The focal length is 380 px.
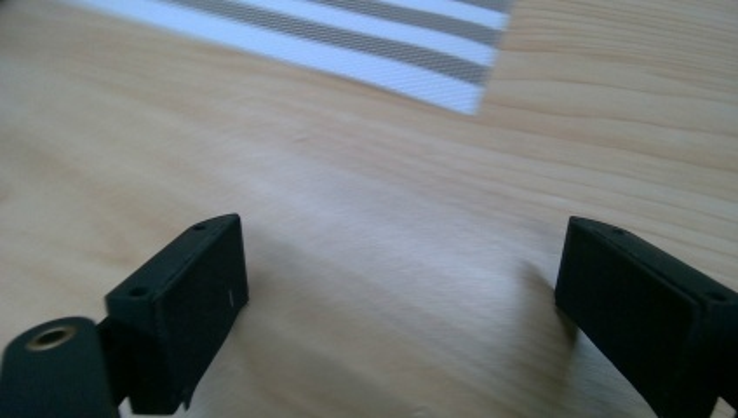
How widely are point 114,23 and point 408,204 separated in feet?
0.478

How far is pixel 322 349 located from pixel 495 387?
0.142ft

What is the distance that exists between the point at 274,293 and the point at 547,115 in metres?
0.108

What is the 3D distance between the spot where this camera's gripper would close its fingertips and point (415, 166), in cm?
2.3

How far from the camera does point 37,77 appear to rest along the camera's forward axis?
5.55 inches

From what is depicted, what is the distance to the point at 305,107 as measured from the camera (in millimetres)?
133

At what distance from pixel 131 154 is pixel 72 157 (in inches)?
0.77

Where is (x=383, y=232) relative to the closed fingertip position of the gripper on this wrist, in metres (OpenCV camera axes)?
(-0.004, 0.000, -0.002)

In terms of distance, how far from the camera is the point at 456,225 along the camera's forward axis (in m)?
0.112

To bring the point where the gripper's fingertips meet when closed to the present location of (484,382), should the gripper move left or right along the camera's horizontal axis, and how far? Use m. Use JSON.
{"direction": "right", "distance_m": 0.020}

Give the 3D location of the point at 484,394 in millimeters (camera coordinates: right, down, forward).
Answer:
(28, 45, 91)

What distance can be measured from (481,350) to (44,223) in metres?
0.131

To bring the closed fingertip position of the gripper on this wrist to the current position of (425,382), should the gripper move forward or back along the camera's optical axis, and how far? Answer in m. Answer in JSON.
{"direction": "back", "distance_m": 0.021}

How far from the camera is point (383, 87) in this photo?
0.138m

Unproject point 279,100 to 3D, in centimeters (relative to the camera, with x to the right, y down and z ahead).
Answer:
(-3.2, -3.9, 13.5)

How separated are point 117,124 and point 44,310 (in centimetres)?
6.4

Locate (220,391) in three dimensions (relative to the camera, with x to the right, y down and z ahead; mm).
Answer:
(-36, 44, 91)

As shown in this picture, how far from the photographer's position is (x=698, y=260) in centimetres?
10.6

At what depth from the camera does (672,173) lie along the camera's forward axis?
0.395 feet

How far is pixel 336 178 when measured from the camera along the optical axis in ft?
0.391

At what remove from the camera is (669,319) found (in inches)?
2.26

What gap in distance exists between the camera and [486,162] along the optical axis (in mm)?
122

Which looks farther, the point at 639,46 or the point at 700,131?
the point at 639,46

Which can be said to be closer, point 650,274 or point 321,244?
point 650,274

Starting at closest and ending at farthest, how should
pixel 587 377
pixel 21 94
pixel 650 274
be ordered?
pixel 650 274 → pixel 587 377 → pixel 21 94

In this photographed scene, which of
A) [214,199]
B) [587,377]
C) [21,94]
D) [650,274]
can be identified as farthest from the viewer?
[21,94]

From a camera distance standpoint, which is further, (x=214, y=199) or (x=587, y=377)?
(x=214, y=199)
